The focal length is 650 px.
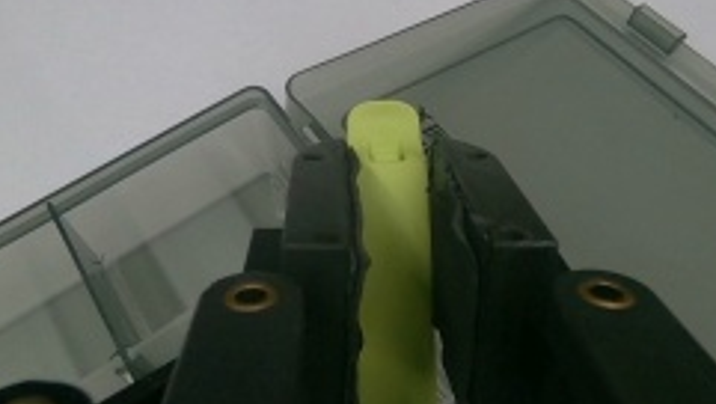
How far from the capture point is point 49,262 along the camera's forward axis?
178 mm

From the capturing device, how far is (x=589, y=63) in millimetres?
231

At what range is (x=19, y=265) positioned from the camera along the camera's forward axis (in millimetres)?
171

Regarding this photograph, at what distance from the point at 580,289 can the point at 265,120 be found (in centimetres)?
12.9

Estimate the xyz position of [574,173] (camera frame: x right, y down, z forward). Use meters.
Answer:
(0.069, -0.009, 0.210)

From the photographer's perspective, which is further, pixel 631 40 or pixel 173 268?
pixel 631 40

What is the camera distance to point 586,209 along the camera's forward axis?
205 millimetres

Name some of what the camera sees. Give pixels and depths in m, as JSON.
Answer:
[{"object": "yellow-green strip", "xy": [393, 286], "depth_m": 0.089}, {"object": "open lid", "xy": [666, 197], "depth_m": 0.207}]

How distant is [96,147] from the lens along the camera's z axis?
22.0 centimetres

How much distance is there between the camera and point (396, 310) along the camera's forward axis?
0.088 meters

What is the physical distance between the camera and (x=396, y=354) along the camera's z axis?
0.282 feet

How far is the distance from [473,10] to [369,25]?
4.1cm

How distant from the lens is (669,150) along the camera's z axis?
0.707ft

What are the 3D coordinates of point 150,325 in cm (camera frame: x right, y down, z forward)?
(-6.1, 3.6, 19.1)

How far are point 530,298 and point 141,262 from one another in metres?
0.151

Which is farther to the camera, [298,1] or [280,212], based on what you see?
[298,1]

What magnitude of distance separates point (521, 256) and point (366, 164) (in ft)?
0.091

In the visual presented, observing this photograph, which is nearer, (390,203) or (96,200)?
(390,203)
